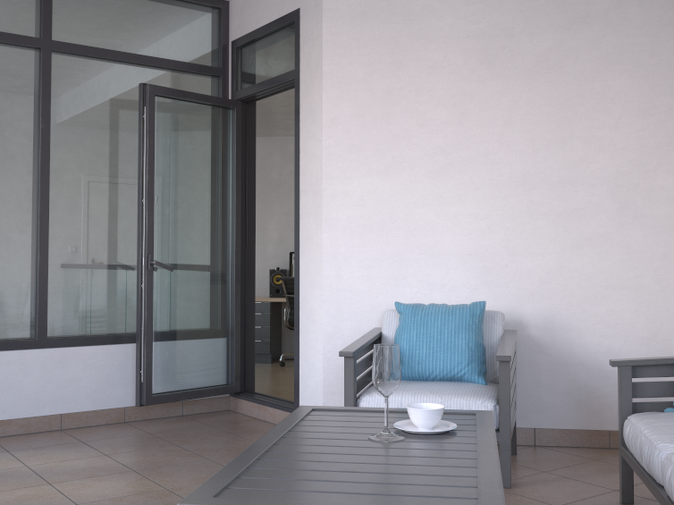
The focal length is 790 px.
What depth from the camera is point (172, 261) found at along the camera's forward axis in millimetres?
5121

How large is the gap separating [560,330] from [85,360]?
2.88 meters

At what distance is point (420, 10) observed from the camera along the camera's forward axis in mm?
4572

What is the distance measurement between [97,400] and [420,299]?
84.5 inches

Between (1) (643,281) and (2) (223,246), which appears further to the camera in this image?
(2) (223,246)

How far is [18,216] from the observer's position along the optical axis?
4826 mm

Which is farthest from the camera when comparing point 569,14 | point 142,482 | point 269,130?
point 269,130

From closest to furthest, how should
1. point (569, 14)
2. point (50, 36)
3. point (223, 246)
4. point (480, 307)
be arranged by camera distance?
point (480, 307)
point (569, 14)
point (50, 36)
point (223, 246)

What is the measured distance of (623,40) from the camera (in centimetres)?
437

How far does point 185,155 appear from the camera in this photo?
5203mm

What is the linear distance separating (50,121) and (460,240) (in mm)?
2622

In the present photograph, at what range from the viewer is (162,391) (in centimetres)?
506

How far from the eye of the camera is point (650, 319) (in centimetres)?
432

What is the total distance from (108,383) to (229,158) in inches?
66.3

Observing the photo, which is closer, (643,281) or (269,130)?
(643,281)

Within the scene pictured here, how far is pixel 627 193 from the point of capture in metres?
4.35

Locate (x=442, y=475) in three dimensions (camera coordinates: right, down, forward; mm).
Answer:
(264, 559, 2005)

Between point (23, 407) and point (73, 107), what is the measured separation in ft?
6.13

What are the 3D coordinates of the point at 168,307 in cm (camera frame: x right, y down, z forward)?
(-108, 35, 510)

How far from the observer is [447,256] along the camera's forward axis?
4.52 m

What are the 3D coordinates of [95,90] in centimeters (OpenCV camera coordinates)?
(-156, -104, 510)

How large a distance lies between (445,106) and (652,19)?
123cm
